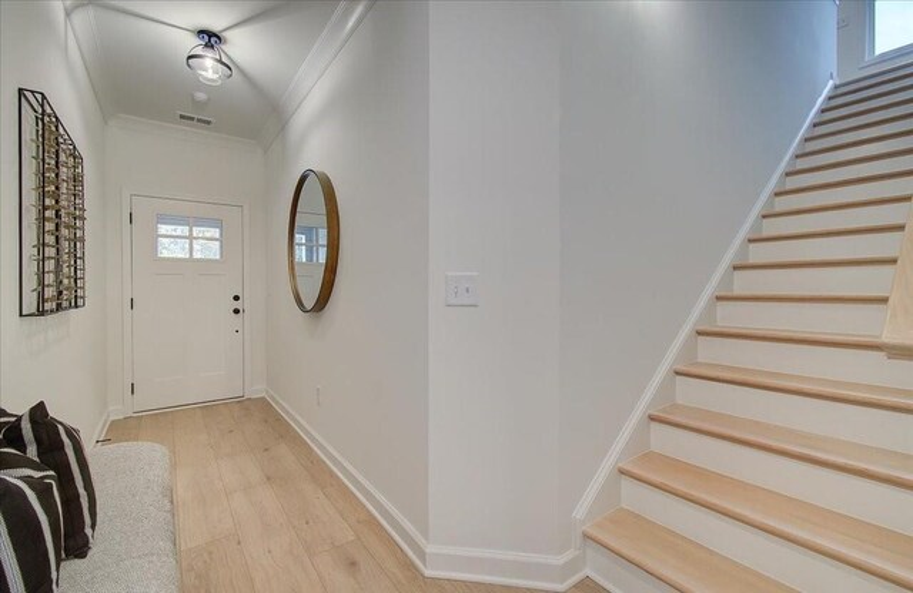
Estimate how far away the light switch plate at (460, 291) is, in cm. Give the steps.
Opposite edges: (462, 272), (462, 306)
True span ≈ 13.4 cm
Apparent span = 306 - 272 = 34 px
Focal length ≈ 410 px
Depth = focal length · true span / apparent span = 410 · 13.4 / 34 = 161.6 cm
